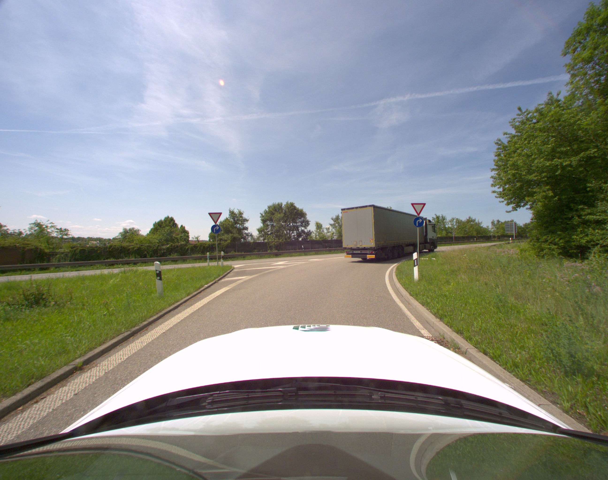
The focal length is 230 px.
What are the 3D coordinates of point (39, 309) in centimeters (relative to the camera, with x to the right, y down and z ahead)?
(-574, 148, 485)

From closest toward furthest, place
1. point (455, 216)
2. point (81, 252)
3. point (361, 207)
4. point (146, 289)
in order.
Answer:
point (146, 289) → point (361, 207) → point (81, 252) → point (455, 216)

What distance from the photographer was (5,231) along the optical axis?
39009mm

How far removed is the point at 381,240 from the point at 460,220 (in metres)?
53.5

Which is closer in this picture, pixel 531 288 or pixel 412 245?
pixel 531 288

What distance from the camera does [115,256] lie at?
21202mm

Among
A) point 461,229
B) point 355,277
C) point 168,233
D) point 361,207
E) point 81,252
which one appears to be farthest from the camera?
point 461,229

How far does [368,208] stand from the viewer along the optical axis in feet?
50.2

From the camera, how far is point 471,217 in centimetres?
7265

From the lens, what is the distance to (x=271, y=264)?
1707 centimetres

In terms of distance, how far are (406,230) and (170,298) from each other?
19727 mm

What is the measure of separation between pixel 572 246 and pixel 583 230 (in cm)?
107

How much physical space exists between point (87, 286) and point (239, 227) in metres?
32.5

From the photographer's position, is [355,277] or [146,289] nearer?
[146,289]

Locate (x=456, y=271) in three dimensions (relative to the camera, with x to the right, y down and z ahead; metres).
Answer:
(5.82, 1.28, 8.95)

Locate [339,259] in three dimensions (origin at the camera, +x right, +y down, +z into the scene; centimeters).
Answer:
(271, 179, 1962)

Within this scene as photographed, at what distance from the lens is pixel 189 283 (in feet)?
24.3

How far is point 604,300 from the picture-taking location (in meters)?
3.54

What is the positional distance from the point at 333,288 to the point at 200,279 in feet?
16.3

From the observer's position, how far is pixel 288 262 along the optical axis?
18.6 m

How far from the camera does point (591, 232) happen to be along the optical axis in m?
10.3

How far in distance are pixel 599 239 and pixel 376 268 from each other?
967 cm

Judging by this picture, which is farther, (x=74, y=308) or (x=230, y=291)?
(x=230, y=291)
